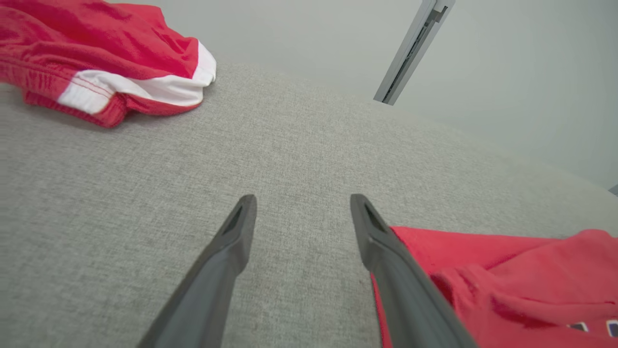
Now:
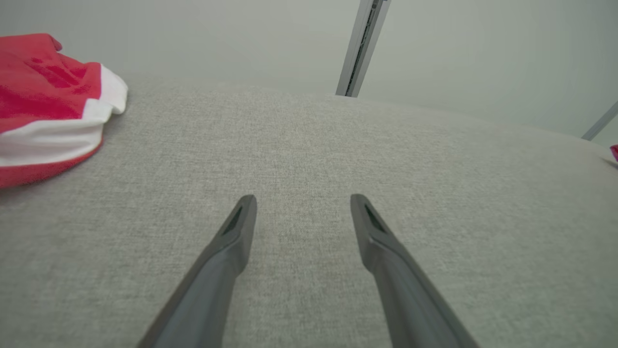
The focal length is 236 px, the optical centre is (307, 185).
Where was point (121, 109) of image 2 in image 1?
[214, 78]
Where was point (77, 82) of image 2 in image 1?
[181, 51]
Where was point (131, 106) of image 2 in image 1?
[218, 77]
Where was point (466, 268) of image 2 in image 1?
[446, 240]
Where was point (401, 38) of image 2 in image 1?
[446, 59]
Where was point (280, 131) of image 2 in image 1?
[327, 119]
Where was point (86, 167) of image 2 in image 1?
[193, 114]
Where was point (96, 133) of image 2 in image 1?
[200, 92]
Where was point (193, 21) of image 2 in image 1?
[260, 11]
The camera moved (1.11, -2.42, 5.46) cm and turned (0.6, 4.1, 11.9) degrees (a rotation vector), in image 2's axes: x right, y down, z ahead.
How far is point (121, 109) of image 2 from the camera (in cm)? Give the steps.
In image 1: (214, 78)
Lens distortion: small
Without the rotation = (214, 78) rotated by (-0.6, -4.1, -11.9) degrees = (174, 101)
Parallax in x = 174 - 121 = 53 px
Pixels from centre = 174 - 307 = -133 px
Depth = (focal length × move right - pixels from centre × move ahead) / parallax = (236 × 1.11 - (-133) × 5.46) / 53 = (261.96 - (-726.18)) / 53 = 988.14 / 53 = 18.6 cm
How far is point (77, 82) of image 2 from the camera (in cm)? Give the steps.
In image 1: (181, 51)
Lens distortion: too large to triangulate
Estimated depth ≈ 19.2 cm
